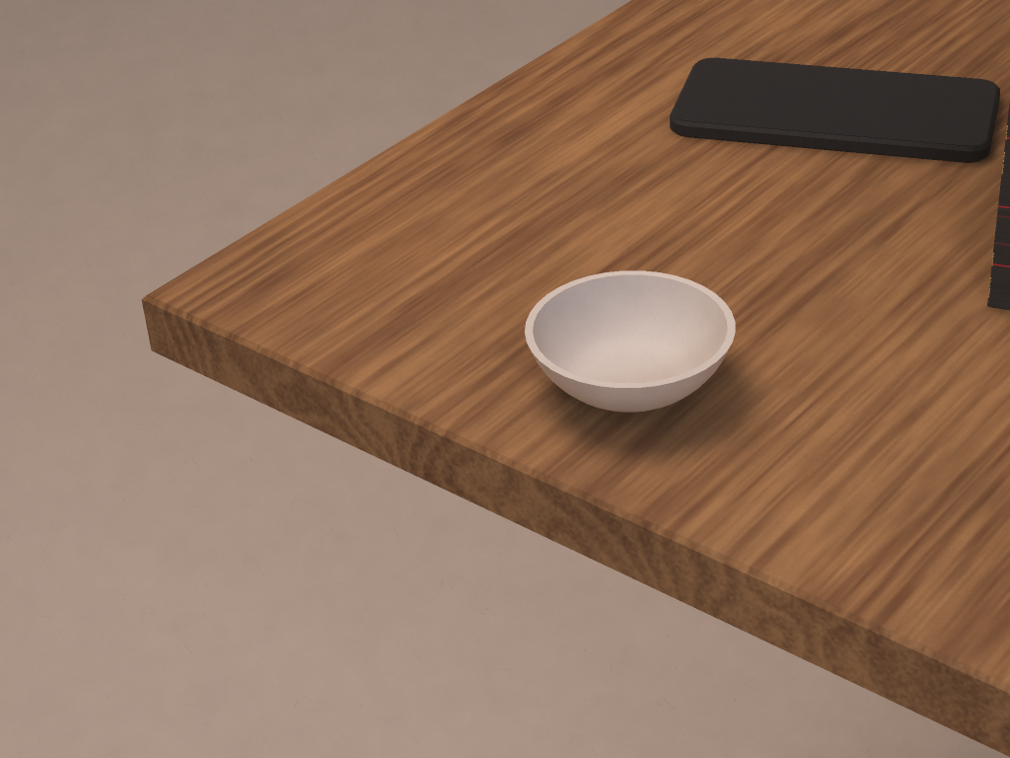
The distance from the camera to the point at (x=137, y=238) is 7.6 ft.
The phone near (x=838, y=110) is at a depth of 2.9 ft.
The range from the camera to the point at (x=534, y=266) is 2.6 ft.
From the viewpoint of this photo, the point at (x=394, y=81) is 8.6 ft away.
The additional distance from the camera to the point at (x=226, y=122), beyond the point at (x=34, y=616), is 2.6 ft.
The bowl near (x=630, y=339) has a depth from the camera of 2.4 ft.
